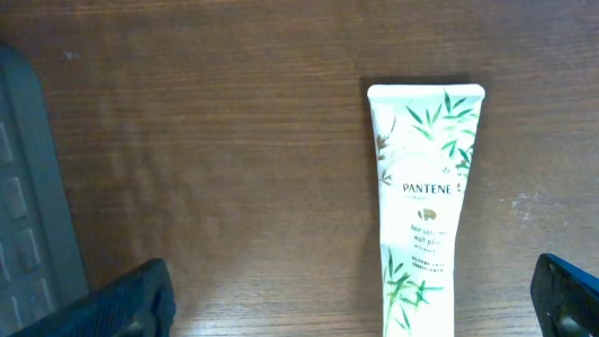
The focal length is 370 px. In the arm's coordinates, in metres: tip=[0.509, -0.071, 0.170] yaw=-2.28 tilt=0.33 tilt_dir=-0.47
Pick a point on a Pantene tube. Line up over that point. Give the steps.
Pantene tube: pixel (425, 116)
Where the gripper would land: (372, 160)
Error right in the picture ≈ 0.034 m
Error up in the picture ≈ 0.034 m
Picture right, in the arm's axes = (cos(yaw), sin(yaw)) = (cos(-2.28), sin(-2.28)) = (-0.651, -0.759)
Picture up, in the arm's axes = (-sin(yaw), cos(yaw)) = (0.759, -0.651)
Move = error right · picture right + error up · picture up = 0.034 · (-0.651, -0.759) + 0.034 · (0.759, -0.651) = (0.004, -0.048) m
Target = tip + move = (0.509, -0.071) + (0.004, -0.048) = (0.513, -0.119) m
Length of the move = √(0.004² + (-0.048)²) = 0.048 m
Already lined up (within 0.02 m)? 0.048 ≥ 0.02, so no
